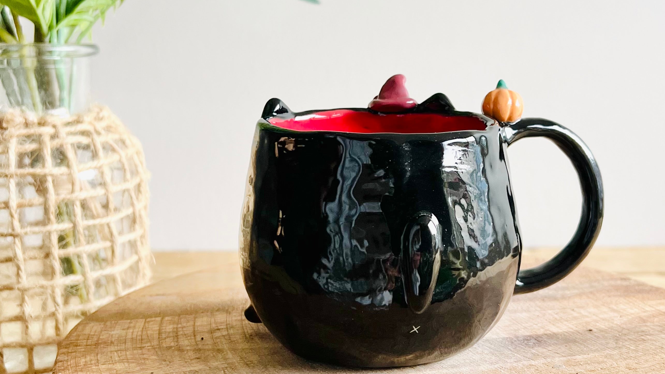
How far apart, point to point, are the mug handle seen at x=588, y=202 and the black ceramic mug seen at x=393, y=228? approx. 3.9 inches
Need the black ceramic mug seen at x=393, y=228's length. approx. 4.8 inches
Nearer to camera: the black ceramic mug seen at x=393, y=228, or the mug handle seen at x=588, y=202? the black ceramic mug
